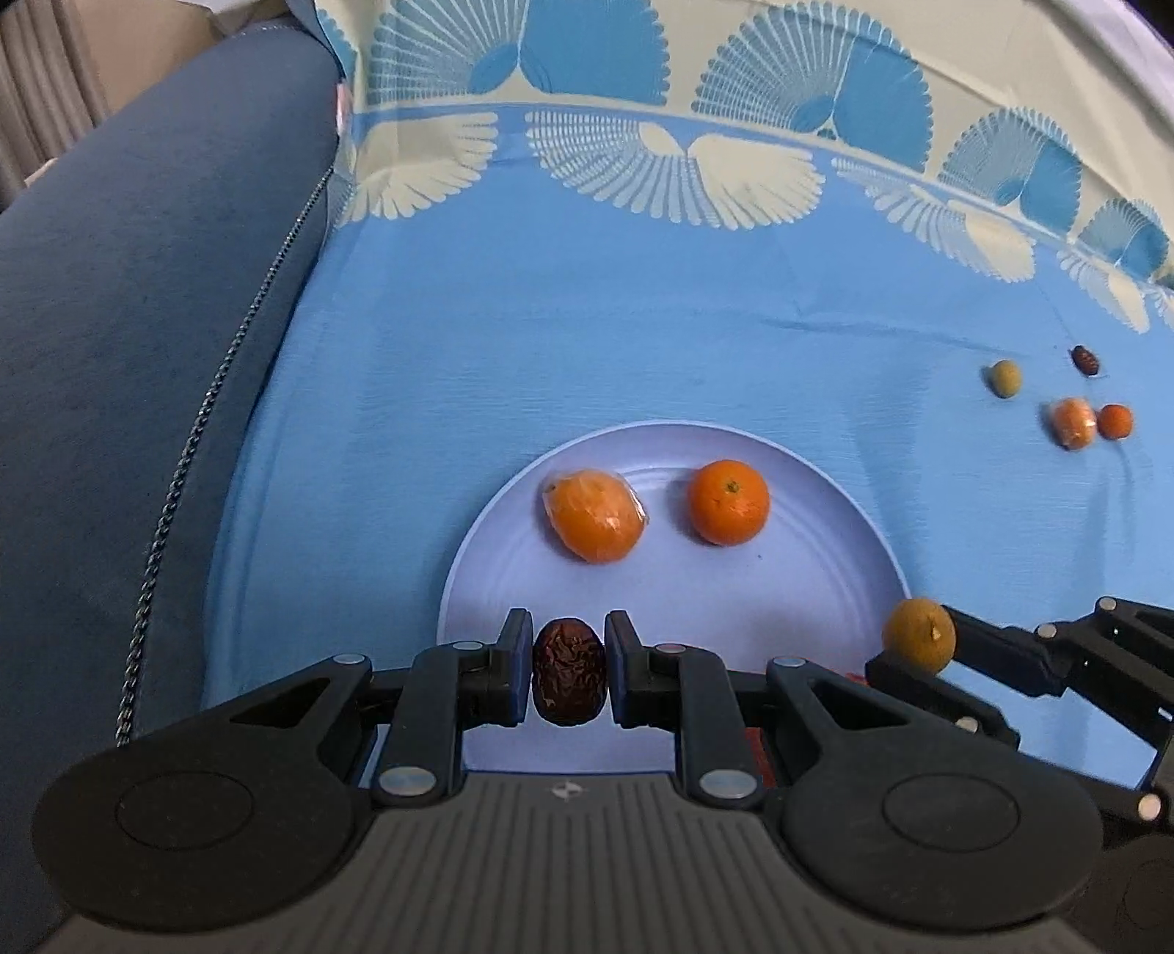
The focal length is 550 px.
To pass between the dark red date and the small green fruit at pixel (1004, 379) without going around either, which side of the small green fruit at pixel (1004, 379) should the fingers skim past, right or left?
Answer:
left
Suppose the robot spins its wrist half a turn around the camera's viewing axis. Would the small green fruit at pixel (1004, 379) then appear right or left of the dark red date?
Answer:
left
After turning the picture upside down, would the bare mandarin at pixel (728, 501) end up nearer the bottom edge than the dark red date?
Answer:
yes
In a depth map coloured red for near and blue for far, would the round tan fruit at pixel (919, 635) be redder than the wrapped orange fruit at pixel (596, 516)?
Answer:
yes
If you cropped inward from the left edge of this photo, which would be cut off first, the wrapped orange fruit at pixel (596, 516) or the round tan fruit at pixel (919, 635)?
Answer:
the wrapped orange fruit
